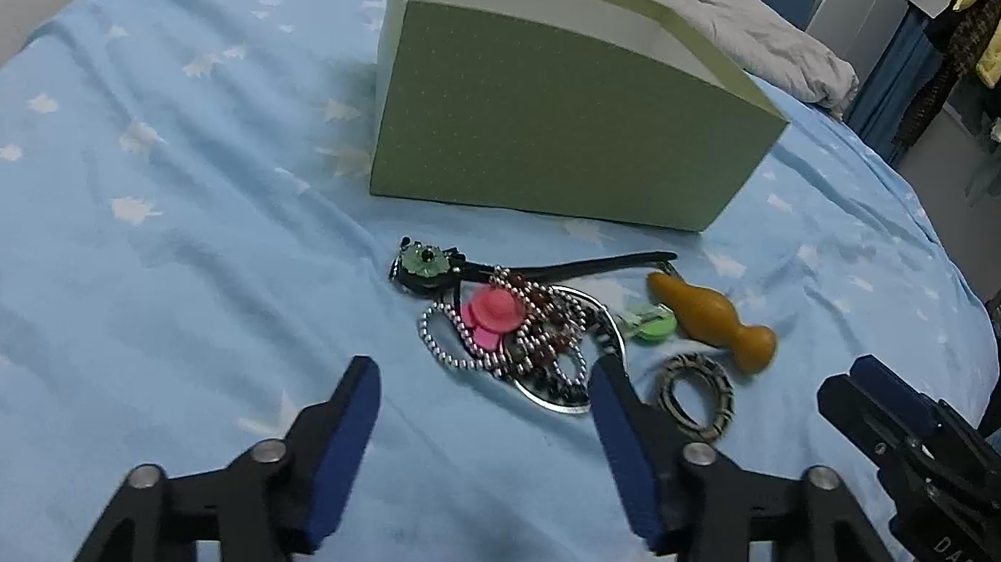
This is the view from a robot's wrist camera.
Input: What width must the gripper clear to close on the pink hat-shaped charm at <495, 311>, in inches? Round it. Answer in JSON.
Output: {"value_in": 1}
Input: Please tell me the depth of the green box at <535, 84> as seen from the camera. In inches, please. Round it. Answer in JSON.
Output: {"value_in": 8}
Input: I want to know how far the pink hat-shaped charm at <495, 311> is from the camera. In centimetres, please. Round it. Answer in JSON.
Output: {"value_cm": 19}
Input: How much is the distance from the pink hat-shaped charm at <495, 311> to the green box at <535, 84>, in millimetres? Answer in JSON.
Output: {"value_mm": 103}
